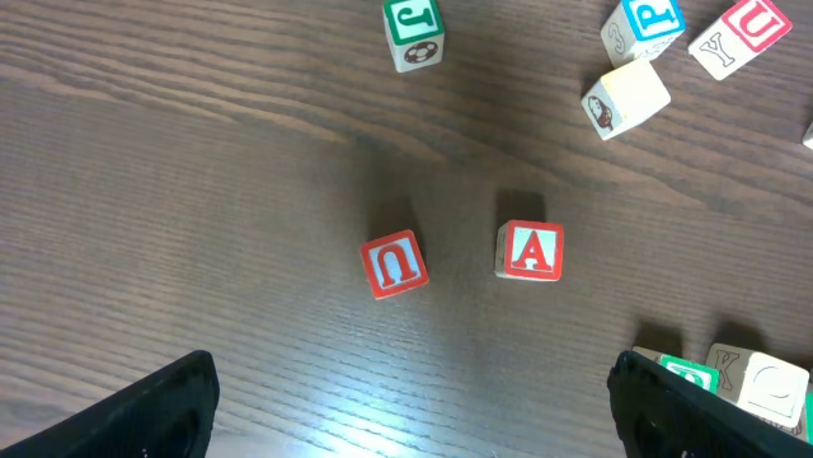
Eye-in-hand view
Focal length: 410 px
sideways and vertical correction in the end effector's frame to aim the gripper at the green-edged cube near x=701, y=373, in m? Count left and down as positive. (-0.150, 0.085)
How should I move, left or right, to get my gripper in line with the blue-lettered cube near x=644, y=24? right
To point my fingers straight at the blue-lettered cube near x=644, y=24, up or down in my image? up
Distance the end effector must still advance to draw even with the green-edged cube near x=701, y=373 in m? 0.085
